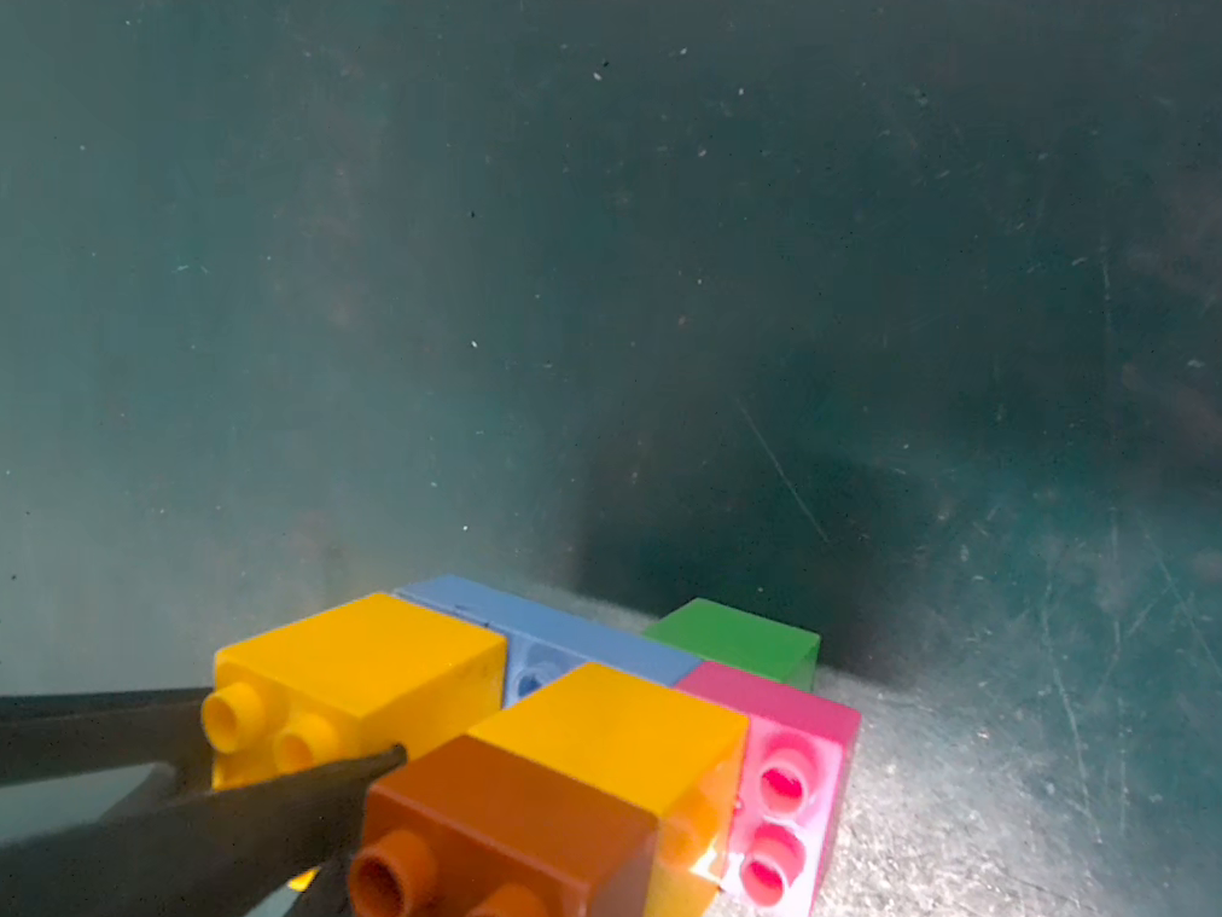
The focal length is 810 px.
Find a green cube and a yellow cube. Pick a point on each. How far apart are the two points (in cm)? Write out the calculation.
Green cube: at (758, 639), depth ≈ 16.4 cm
Yellow cube: at (372, 674), depth ≈ 12.4 cm
Offset in the image plane ≈ 6.6 cm
Depth offset = 16.4 - 12.4 = 4.0 cm
Total distance = √(offset in the image plane² + depth offset²) = √(6.6² + 4.0²) = 7.7 cm
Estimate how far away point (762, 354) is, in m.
0.180
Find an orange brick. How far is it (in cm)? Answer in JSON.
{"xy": [508, 860], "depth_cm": 8.3}
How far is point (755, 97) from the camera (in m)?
0.176
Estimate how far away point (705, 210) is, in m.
0.182
